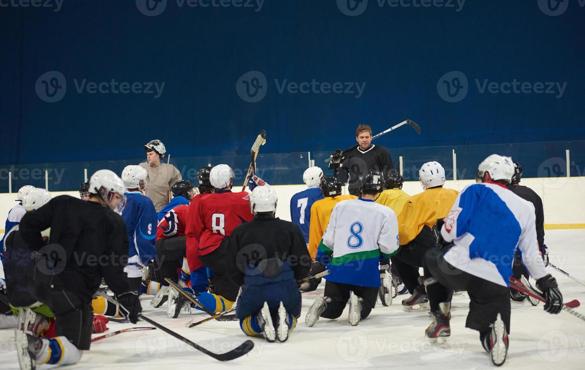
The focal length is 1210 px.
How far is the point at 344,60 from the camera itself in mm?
27281

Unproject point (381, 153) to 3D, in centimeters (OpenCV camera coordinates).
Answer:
(86, -31, 1159)

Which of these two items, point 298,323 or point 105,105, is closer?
point 298,323

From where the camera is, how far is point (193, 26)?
2870cm

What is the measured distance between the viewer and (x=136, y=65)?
2908 centimetres

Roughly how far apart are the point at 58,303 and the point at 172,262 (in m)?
4.39

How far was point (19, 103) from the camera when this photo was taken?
29.7 metres

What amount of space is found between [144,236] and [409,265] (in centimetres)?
193

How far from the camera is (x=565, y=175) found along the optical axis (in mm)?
18906

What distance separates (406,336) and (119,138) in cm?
2251

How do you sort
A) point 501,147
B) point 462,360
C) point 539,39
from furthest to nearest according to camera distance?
point 539,39 > point 501,147 > point 462,360

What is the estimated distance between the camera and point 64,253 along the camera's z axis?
219 inches

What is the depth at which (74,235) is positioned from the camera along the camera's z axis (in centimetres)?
556

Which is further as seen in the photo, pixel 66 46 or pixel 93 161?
pixel 66 46

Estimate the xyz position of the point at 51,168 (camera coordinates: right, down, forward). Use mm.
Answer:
(-4416, -294, 22172)

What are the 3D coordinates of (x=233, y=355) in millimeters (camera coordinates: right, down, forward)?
(-292, 842, 5977)

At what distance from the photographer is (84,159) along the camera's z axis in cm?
2891

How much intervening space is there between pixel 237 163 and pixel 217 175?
13966 millimetres

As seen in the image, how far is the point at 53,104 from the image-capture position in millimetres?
29656

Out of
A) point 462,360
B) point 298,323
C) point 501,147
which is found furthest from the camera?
point 501,147

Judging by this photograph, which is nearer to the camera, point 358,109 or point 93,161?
point 93,161

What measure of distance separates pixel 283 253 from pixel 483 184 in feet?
4.71

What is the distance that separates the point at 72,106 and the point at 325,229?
70.8 ft
